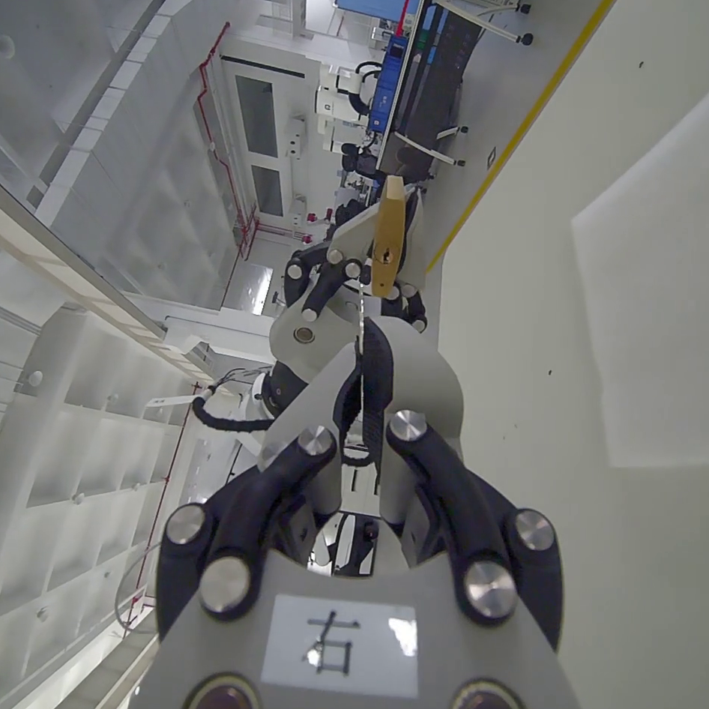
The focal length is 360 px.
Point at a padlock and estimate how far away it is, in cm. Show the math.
Position in the image: (390, 238)
Opposite edges: (382, 297), (396, 176)
Size in the image = sqrt((396 - 382)^2 + (297 - 176)^2) = 122 px
True size ≈ 5.4 cm
Depth = focal length * true size / size in the image = 360 * 5.4 / 122 = 15.9 cm
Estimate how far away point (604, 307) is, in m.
0.25
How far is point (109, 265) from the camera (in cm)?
359.0
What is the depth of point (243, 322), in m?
4.38
